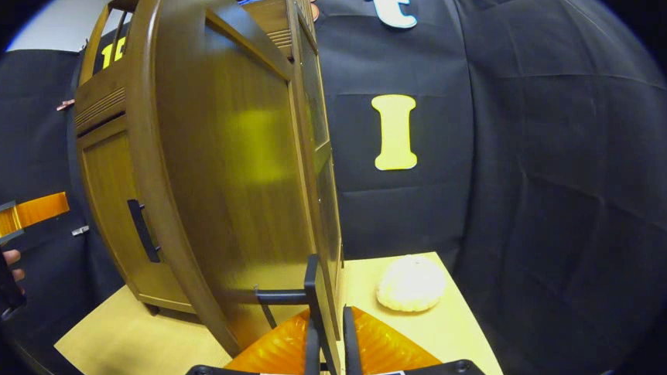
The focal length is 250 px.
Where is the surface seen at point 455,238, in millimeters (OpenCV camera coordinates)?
(394, 182, 713)

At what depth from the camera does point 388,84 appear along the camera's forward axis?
583 millimetres

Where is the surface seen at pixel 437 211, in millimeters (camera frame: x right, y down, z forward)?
(308, 78, 682)

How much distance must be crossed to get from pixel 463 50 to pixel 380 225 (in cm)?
65.9

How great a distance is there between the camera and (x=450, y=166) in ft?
2.13

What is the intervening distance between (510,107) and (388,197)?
1.411 feet

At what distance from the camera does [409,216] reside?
0.68 metres

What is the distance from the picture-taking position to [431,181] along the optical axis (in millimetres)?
656

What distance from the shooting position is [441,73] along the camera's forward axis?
0.58 metres

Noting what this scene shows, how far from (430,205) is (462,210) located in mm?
119

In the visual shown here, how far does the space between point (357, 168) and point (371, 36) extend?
0.42 m

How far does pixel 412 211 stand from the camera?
26.65 inches

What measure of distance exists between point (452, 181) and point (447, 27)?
54.8 centimetres

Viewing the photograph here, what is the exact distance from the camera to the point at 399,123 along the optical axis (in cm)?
61.2

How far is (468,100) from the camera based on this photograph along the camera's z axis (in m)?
0.60

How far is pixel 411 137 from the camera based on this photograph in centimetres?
62.1

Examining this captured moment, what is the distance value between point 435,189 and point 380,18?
57.8 centimetres

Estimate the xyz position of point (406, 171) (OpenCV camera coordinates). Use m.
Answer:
(0.197, -0.050, 0.644)
